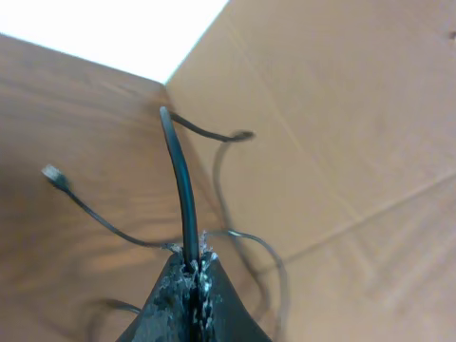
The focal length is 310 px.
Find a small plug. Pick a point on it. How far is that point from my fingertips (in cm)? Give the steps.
Where the fingertips would meet: pixel (186, 282), depth: about 9.5 cm
Small plug: pixel (55, 177), depth: about 34.6 cm
Forward = object depth - fingertip depth = 34.6 - 9.5 = 25.1 cm
Right of the fingertips: about -14.8 cm
Down from the fingertips: about -2.6 cm
Total distance = sqrt(forward^2 + right^2 + down^2) = sqrt(25.1^2 + (-14.8)^2 + (-2.6)^2) = 29.3 cm
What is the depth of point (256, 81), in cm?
47.9
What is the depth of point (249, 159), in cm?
48.8
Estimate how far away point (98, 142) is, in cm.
42.2
